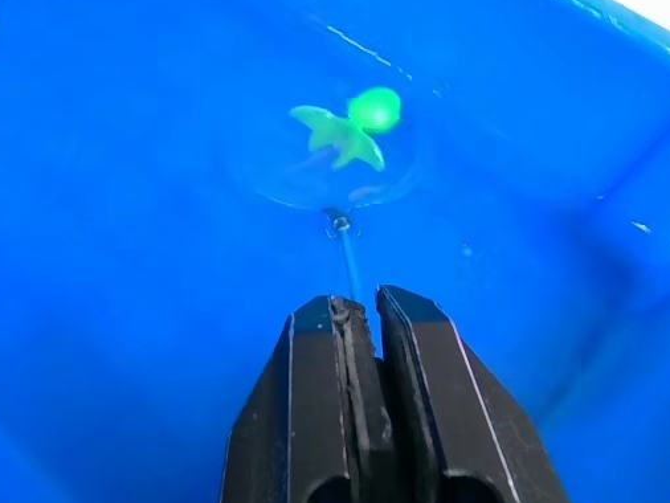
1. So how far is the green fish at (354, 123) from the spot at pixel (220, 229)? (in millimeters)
58
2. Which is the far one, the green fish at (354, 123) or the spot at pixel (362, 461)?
green fish at (354, 123)
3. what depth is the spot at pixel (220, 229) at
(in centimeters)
15.7
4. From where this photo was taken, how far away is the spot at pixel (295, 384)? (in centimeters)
6.6
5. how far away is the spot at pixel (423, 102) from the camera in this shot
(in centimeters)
18.1
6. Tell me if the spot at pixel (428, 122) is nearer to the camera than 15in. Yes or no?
yes
